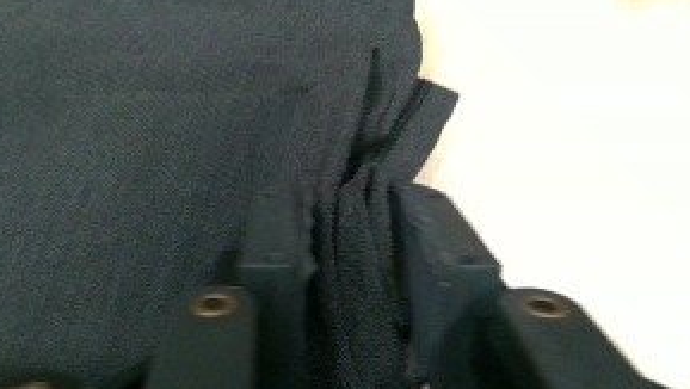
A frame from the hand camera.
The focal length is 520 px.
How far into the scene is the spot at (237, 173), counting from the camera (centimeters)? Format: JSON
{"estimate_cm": 15.6}
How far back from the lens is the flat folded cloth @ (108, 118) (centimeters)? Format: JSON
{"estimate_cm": 16.4}
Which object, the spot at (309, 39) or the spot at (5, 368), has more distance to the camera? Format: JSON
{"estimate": "spot at (309, 39)"}
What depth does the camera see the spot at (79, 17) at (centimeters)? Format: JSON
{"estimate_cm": 18.1}
